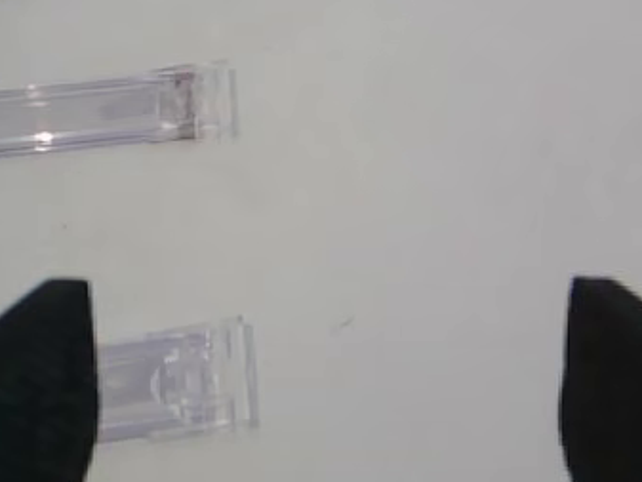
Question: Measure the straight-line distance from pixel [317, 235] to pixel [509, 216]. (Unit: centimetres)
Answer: Approximately 7.7 centimetres.

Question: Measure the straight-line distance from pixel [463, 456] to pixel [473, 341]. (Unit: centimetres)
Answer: Approximately 4.2 centimetres.

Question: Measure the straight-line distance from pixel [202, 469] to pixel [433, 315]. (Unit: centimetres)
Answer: Approximately 9.8 centimetres.

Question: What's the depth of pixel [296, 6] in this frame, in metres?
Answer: Approximately 0.430 metres.

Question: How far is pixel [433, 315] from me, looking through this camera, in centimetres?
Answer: Its depth is about 34.9 centimetres.

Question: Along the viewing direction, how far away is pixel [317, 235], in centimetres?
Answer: Its depth is about 36.7 centimetres.

